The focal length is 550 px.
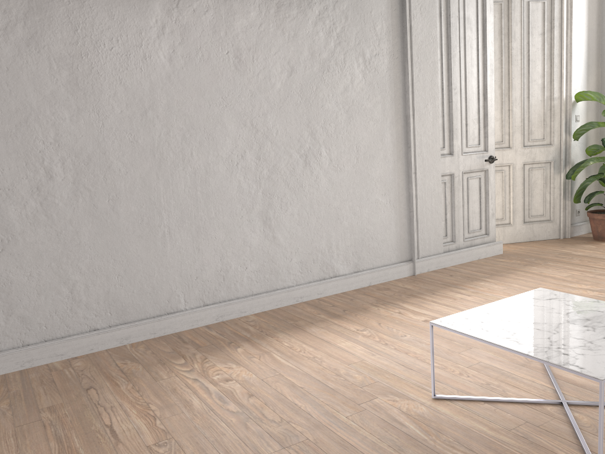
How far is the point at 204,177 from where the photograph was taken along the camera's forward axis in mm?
3961

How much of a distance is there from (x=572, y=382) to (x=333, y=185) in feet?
7.86

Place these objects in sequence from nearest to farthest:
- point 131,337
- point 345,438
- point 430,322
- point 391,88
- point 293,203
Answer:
point 345,438
point 430,322
point 131,337
point 293,203
point 391,88

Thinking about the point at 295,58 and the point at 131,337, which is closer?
the point at 131,337

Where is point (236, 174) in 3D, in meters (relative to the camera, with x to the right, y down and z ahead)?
(-0.49, -0.39, 4.09)

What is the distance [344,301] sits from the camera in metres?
4.40

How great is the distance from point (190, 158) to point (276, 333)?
1.37 metres

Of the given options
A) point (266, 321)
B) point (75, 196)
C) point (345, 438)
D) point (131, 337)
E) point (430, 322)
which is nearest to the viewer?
point (345, 438)

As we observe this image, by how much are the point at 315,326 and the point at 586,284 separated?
2.29 meters

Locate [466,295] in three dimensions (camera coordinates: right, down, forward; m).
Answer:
(1.30, 0.54, 4.34)

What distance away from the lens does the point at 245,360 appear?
333cm

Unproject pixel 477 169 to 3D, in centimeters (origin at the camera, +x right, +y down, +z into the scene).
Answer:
(175, -57, 546)

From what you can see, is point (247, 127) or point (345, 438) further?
point (247, 127)

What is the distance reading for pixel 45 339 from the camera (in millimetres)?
3511

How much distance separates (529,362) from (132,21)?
321 centimetres

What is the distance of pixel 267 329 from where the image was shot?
3.86 meters

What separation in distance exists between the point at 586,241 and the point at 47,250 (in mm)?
5377

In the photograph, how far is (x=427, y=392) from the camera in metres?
2.75

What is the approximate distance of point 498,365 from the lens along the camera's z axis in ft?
9.85

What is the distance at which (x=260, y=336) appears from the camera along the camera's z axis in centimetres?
373

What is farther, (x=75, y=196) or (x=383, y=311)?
(x=383, y=311)

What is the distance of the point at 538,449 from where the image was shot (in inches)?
86.5

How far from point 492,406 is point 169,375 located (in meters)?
1.78
